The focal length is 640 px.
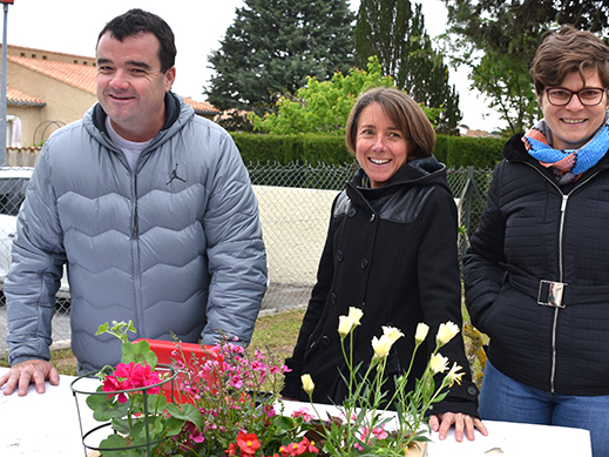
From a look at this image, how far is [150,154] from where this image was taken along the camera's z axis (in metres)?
2.09

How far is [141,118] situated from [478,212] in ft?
27.2

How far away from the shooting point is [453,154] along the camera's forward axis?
11747 mm

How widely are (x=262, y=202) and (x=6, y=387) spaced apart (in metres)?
7.21

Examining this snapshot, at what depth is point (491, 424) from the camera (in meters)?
1.53

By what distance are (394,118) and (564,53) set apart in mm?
522

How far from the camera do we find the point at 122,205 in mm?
2075

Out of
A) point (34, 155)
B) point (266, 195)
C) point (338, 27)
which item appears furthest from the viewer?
point (338, 27)

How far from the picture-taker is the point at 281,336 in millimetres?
6241

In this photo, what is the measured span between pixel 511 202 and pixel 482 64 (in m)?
19.2

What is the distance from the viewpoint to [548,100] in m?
1.81

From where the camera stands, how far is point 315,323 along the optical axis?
217 centimetres

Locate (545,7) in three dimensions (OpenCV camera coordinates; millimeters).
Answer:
(4680, -4295, 12265)

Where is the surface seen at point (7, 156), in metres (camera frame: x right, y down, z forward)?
(-6.99, -1.69, 15.57)

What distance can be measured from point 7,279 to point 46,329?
0.66 feet

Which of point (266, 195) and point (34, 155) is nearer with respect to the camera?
point (266, 195)

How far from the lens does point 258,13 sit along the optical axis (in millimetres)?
30103

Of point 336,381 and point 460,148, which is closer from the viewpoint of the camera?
point 336,381

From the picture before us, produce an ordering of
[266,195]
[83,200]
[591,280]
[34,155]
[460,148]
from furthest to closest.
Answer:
1. [34,155]
2. [460,148]
3. [266,195]
4. [83,200]
5. [591,280]

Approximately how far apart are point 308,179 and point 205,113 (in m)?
26.5

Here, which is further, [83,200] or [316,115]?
[316,115]

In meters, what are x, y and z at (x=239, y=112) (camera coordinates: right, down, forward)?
(-3.03, -5.48, 30.53)

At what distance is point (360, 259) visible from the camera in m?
1.96
